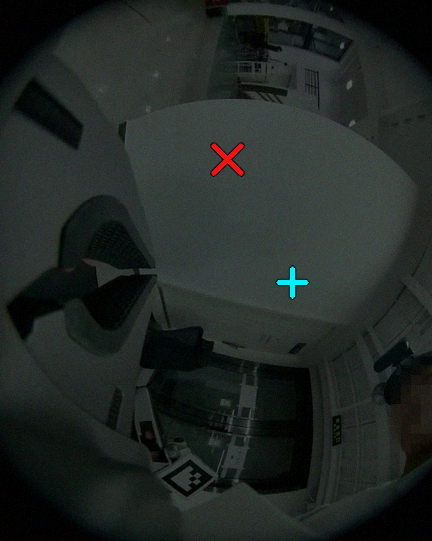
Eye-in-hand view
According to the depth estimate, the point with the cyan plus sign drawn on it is 89 centimeters from the camera.
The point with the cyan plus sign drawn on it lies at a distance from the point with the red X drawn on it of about 94 centimeters.
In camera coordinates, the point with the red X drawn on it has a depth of 59 centimeters.
